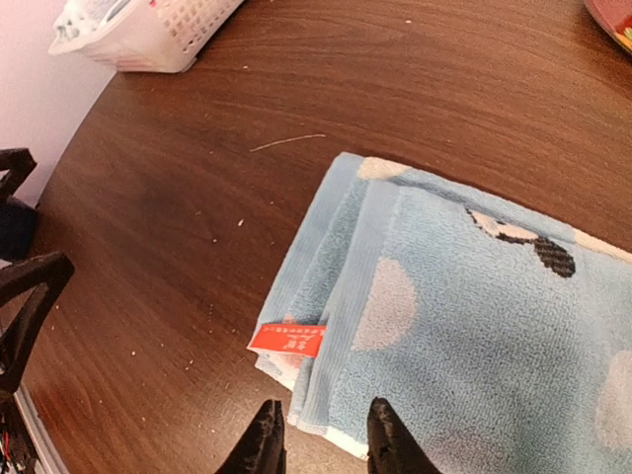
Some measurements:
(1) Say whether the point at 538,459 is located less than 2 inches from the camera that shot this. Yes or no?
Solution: no
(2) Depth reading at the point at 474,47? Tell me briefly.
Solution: 7.6 inches or so.
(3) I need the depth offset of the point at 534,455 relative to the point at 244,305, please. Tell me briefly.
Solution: Estimated -3.6 inches.
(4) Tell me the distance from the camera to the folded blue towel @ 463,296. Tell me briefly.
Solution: About 5.0 inches from the camera.
